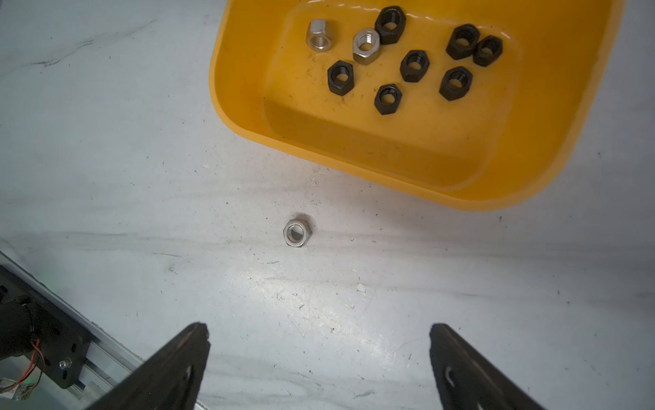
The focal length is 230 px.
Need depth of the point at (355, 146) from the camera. 0.216 m
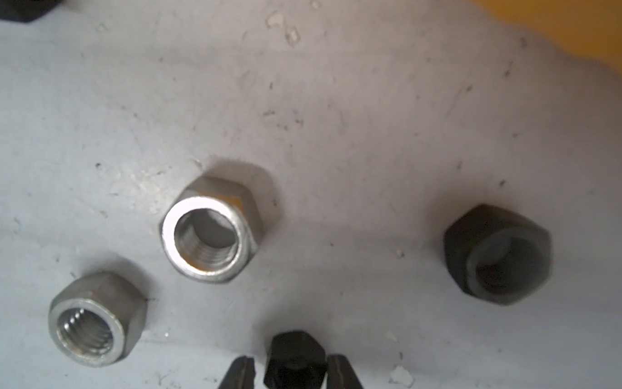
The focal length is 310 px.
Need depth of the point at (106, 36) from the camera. 0.074 m
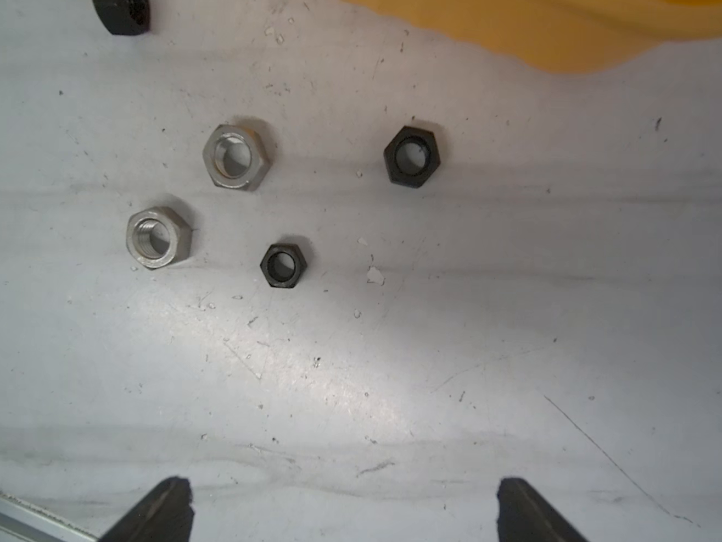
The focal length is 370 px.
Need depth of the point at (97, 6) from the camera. 0.139 m
